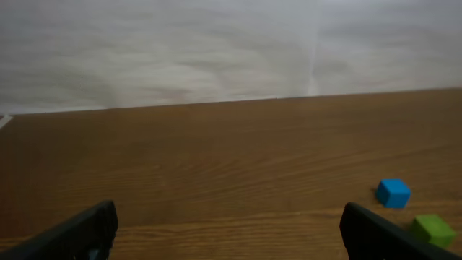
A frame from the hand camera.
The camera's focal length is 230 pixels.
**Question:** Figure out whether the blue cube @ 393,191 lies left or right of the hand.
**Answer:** Looks like right.

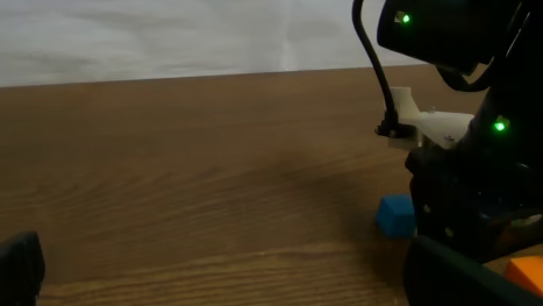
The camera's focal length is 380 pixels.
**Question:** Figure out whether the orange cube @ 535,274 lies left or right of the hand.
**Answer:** Looks like right.

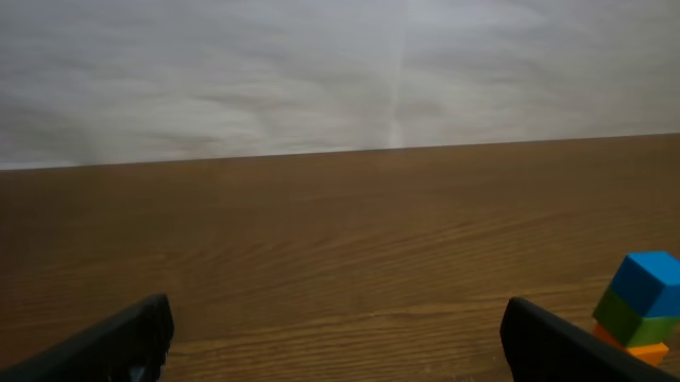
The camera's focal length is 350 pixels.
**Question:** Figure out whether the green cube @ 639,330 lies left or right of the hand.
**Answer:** Looks like right.

